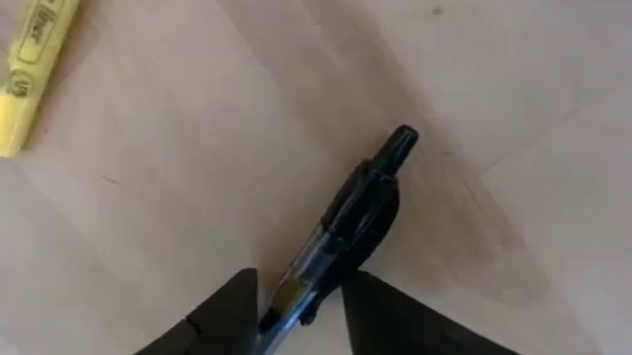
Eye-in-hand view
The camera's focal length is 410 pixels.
The yellow marker at (35,68) sits 0.085 m from the gripper's fingertips.
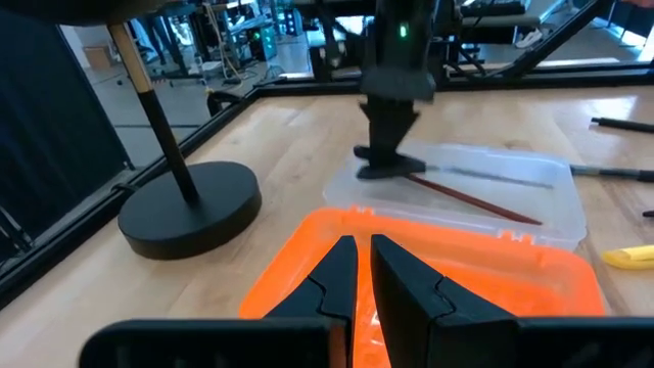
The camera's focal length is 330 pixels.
The brown pencil at (472,199) sits 0.268 m from the gripper's fingertips.
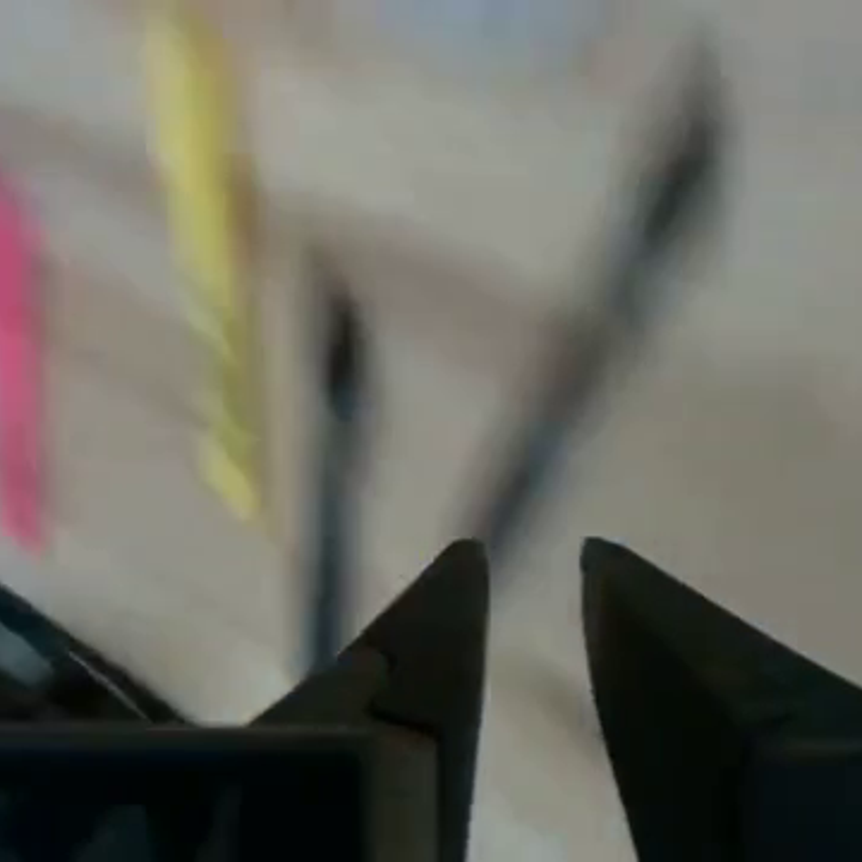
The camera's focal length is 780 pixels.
The black pens at (334,456) sits 0.117 m from the gripper's fingertips.
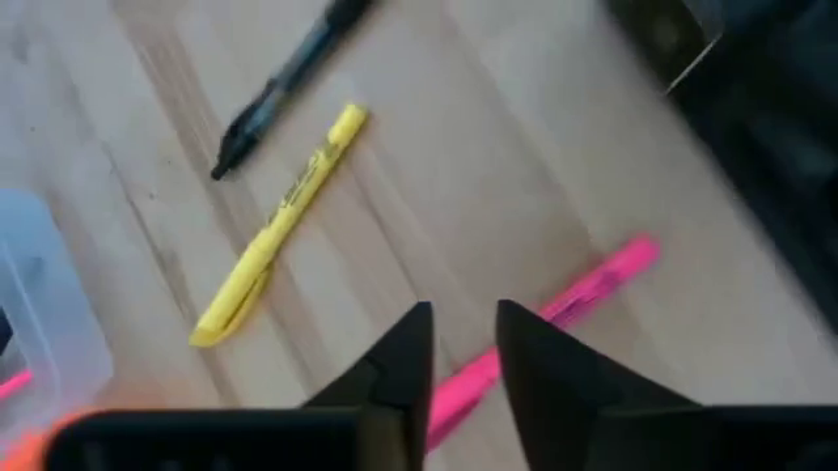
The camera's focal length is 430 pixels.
The pink highlighter at (593,285) sits 0.066 m from the gripper's fingertips.
